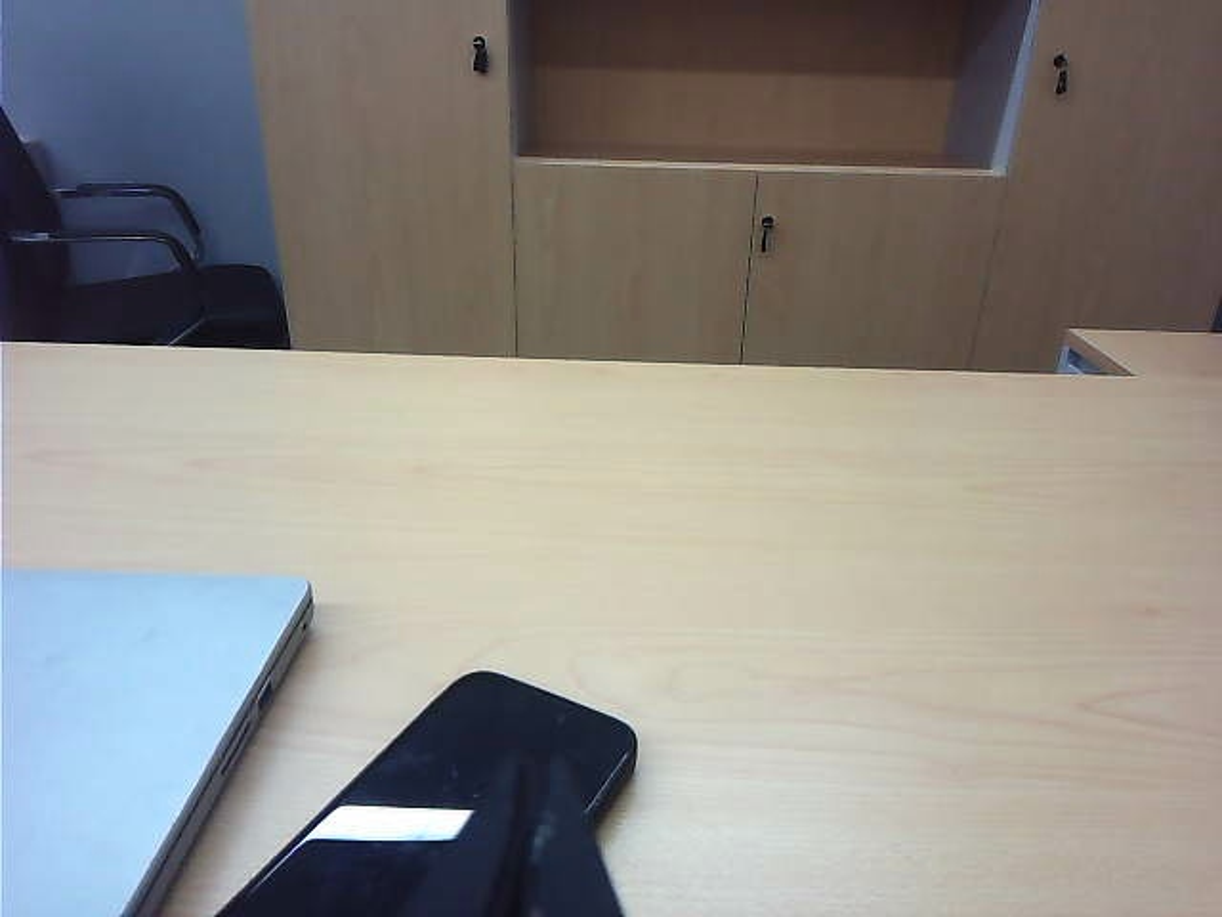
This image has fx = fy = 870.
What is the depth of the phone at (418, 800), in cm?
28.1
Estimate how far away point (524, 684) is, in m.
0.342
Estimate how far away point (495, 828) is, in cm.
8.4
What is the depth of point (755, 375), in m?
0.715
